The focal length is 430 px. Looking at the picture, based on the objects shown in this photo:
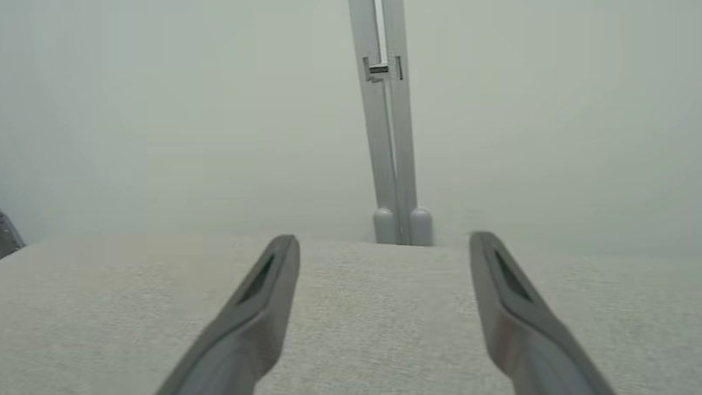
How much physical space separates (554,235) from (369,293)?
463mm

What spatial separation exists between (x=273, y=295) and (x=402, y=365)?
0.237 metres

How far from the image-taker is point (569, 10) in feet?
1.797

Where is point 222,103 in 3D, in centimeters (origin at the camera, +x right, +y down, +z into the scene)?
(-22.8, -16.6, 76.8)

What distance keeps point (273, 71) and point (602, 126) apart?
1.673ft

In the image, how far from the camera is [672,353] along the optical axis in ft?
0.899

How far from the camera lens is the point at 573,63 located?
0.575 metres

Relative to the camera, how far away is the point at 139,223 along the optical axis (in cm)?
97.9

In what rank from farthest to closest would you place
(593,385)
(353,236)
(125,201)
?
(125,201) → (353,236) → (593,385)

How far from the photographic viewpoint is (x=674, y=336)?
0.287 m

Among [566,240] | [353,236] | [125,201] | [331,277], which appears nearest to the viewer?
[331,277]

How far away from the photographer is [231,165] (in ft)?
2.713

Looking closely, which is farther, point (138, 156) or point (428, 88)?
point (138, 156)

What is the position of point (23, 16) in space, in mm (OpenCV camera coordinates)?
(-606, -336, 800)

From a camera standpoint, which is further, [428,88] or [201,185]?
[201,185]

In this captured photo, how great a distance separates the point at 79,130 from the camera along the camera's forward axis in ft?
2.949

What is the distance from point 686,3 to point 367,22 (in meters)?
0.409

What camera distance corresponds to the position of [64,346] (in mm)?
369

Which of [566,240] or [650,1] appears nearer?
[650,1]

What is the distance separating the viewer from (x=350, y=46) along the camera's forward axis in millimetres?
655

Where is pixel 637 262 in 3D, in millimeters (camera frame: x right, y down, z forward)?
(261, 59, 376)

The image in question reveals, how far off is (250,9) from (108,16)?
27.5 centimetres

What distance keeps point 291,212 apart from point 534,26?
1.713ft
